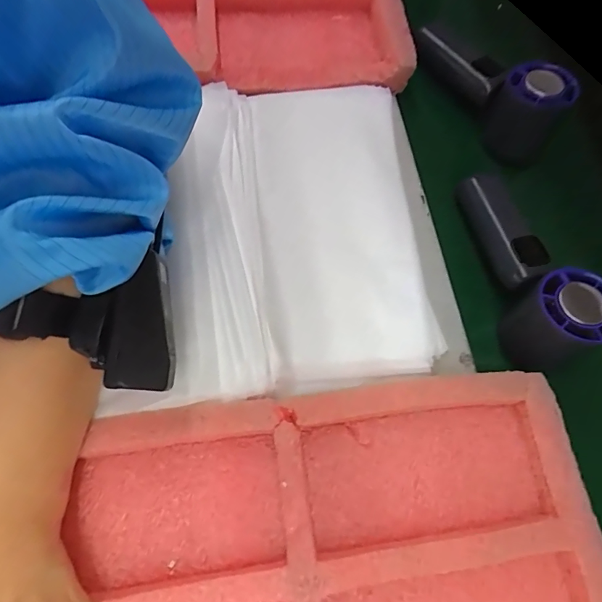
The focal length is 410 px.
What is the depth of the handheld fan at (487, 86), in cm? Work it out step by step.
Endpoints: (414, 34), (579, 94)
True size: about 15.4 cm
Size in pixels = sqrt((579 - 414)^2 + (94 - 34)^2) = 176 px
Distance = focal length * true size / size in pixels = 410 * 15.4 / 176 = 35.9 cm
